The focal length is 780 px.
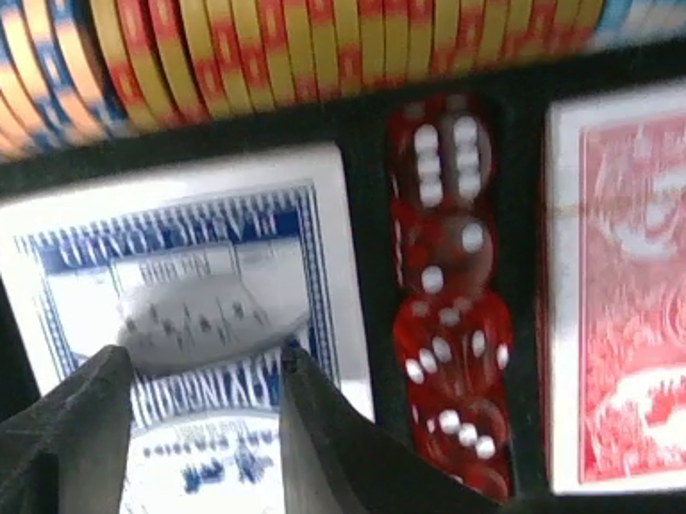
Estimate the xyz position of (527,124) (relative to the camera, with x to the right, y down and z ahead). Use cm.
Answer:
(3.2, -2.3, 14.2)

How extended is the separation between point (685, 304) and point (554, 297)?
25mm

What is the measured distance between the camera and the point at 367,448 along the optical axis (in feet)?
0.30

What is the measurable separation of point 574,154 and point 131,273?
0.268ft

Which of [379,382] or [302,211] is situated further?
[379,382]

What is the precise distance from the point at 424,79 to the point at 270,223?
3.6 centimetres

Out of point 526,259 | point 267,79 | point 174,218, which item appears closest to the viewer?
point 267,79

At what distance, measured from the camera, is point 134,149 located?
132 millimetres

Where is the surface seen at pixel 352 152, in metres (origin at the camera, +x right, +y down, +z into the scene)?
(0.001, -0.018, 0.139)

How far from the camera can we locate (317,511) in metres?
0.07

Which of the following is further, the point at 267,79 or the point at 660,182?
the point at 660,182

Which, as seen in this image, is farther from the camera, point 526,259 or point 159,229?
point 526,259

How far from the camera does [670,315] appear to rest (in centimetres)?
15.9

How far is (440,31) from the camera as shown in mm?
113

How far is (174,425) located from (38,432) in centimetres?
6.3

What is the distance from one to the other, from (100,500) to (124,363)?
0.087 feet

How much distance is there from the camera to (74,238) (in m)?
0.14

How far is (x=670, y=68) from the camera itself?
0.457ft

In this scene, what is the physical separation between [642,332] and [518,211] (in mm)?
36

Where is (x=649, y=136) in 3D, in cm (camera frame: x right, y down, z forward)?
(5.2, -2.1, 14.3)

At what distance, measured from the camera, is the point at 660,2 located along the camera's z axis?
11.6cm

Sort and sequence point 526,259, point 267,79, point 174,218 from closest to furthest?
point 267,79, point 174,218, point 526,259

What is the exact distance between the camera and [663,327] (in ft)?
0.53
